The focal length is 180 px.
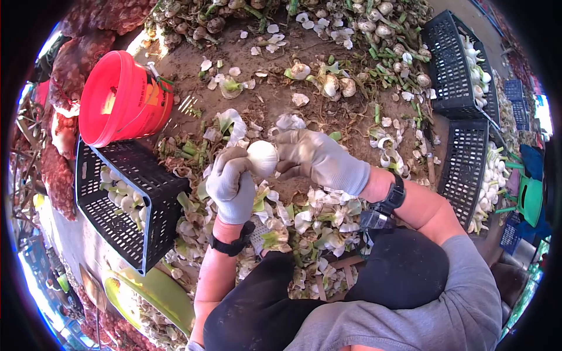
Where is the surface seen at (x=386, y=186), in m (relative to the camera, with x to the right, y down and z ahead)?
(0.161, 0.007, 0.248)

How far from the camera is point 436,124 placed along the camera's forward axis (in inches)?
18.26

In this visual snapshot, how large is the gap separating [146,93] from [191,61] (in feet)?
0.673

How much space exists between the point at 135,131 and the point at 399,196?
62.4 centimetres

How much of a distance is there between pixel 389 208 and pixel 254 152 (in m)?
0.244

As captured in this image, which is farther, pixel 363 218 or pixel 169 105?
pixel 169 105

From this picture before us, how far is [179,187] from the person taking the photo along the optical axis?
426 mm

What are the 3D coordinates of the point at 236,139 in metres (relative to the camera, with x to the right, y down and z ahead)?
(-0.125, -0.115, 0.461)

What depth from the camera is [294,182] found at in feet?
1.737

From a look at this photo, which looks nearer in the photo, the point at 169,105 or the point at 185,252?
the point at 169,105

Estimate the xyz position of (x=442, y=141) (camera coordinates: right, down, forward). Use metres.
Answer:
(0.611, -0.159, 0.472)

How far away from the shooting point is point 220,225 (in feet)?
0.919

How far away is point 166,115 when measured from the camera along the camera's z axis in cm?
44.8

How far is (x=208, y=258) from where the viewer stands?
0.282 m

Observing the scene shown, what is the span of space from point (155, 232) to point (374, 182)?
0.499 metres

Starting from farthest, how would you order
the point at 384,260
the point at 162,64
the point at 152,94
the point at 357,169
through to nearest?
1. the point at 162,64
2. the point at 152,94
3. the point at 357,169
4. the point at 384,260

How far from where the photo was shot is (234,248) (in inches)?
11.42

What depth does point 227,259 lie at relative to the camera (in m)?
0.280

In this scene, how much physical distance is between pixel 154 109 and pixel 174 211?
0.309 m

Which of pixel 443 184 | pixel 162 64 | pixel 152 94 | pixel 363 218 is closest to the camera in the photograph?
pixel 363 218

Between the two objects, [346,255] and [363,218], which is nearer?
[363,218]

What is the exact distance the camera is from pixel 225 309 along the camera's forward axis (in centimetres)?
16.8

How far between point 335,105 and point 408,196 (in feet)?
1.085
